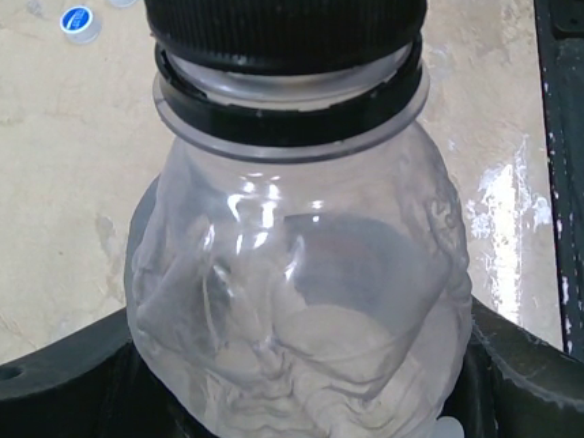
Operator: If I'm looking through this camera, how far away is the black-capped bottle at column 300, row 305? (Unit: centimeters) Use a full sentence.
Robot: Judging by eye, the black-capped bottle at column 300, row 305 is 6 cm from the camera.
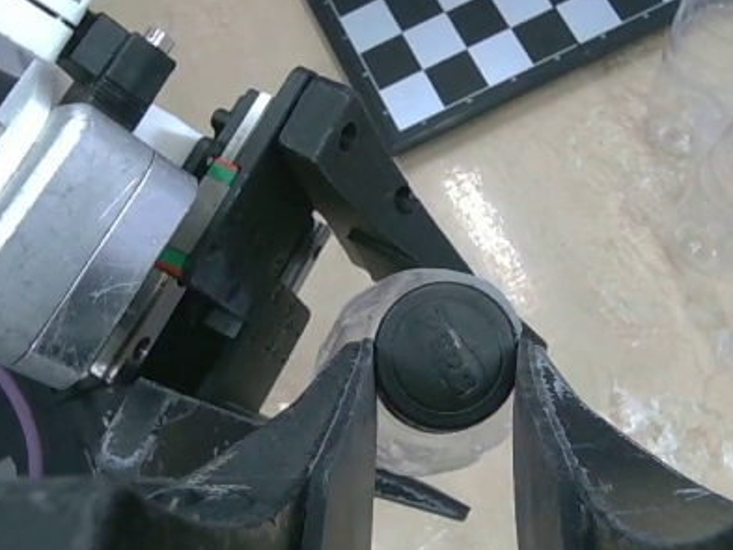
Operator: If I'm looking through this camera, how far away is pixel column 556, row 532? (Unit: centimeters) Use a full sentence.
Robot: Judging by eye, pixel column 556, row 532 is 7 cm from the camera.
